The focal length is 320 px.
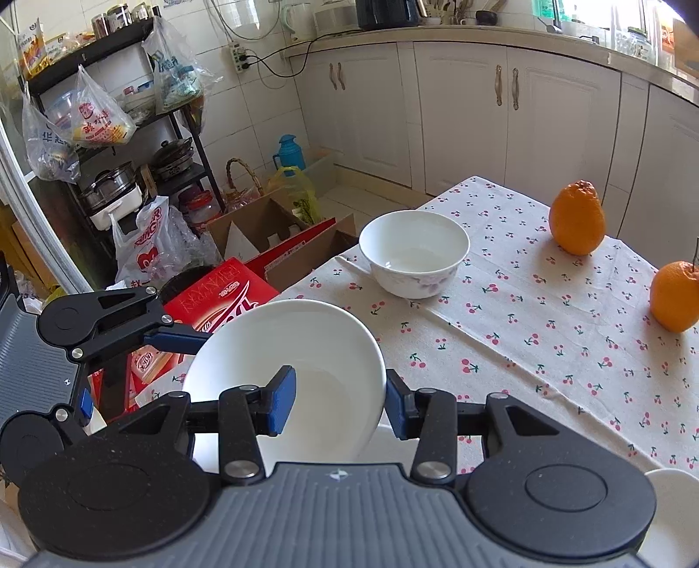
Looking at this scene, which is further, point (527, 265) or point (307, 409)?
point (527, 265)

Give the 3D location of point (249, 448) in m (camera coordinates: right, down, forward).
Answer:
(-0.019, 0.032, 0.063)

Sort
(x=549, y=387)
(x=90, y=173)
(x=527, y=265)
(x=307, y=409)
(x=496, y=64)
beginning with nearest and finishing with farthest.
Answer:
(x=307, y=409)
(x=549, y=387)
(x=527, y=265)
(x=496, y=64)
(x=90, y=173)

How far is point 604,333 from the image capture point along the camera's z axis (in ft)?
0.845

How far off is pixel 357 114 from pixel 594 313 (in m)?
1.441

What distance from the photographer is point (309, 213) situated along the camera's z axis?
1283 mm

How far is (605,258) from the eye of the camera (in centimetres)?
32.6

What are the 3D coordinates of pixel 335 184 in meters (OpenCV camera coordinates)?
(-0.017, -0.658, 1.772)

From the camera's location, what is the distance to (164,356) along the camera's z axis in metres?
0.532

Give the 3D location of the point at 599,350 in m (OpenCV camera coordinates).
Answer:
(0.262, 0.050, 0.247)

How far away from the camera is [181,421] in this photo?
7.4 centimetres

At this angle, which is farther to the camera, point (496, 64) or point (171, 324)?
point (496, 64)

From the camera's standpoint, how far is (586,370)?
0.238 metres

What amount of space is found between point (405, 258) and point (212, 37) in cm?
161.2

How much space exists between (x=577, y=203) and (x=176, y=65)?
1.239 m

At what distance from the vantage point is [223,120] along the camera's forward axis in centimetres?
143.7

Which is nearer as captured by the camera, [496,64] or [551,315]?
[551,315]

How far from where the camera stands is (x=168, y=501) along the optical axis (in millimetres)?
43

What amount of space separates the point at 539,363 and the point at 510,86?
959 millimetres

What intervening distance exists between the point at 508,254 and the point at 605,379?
0.194 m

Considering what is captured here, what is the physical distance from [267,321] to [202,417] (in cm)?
9.3

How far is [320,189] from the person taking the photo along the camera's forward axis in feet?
5.639

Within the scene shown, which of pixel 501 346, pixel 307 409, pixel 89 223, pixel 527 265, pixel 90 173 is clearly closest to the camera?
pixel 307 409
